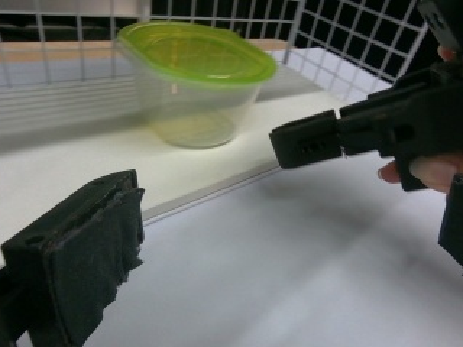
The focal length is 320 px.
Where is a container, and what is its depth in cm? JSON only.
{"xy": [226, 61], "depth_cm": 24.8}
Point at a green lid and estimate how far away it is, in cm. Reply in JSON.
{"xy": [197, 54], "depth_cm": 24.7}
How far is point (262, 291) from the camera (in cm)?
17.5
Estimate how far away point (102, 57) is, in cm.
32.7
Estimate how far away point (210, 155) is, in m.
0.234
